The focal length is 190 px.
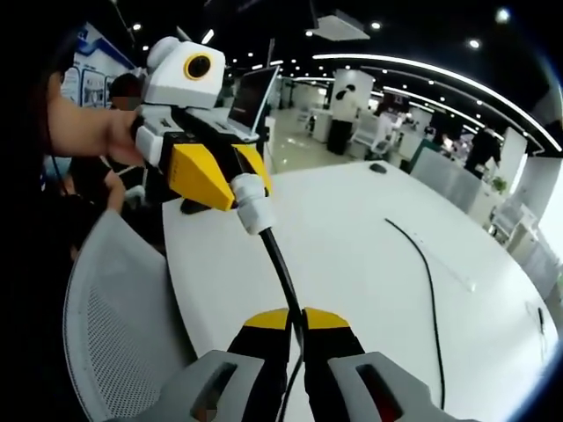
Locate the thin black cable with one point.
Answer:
(279,264)

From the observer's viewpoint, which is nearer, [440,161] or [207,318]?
[207,318]

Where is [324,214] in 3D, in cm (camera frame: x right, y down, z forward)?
(9.5, -1.3, 50.8)

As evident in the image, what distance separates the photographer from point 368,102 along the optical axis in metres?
4.396

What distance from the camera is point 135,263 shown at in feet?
0.763

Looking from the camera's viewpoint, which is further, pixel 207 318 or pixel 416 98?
pixel 416 98

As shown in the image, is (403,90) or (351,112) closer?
(351,112)

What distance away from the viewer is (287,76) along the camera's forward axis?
465.2 centimetres

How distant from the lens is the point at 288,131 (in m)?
4.370

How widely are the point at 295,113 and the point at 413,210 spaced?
499.2 centimetres

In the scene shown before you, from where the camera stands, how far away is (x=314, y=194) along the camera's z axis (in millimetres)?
585

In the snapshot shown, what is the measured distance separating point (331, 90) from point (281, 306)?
6.045 metres

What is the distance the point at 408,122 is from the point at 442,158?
496.3 centimetres

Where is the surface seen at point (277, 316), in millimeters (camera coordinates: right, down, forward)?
(-6, 51, 88)

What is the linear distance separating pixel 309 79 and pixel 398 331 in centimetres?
641.4

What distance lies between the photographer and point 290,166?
2702 millimetres

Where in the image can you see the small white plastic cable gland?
(249, 200)

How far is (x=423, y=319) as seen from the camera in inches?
10.20

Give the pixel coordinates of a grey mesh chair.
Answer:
[114,325]

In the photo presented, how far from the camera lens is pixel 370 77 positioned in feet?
13.450
